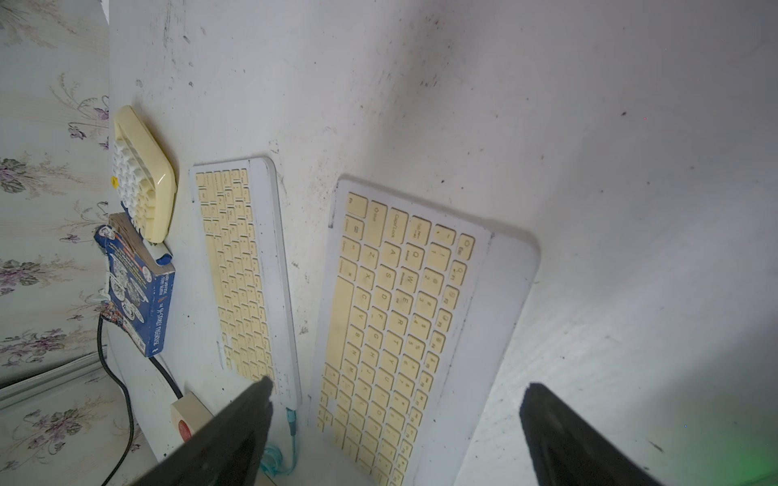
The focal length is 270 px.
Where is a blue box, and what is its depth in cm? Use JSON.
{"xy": [142, 280], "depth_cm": 40.6}
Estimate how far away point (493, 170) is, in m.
0.157
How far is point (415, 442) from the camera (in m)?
0.226
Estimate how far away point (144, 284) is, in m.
0.406
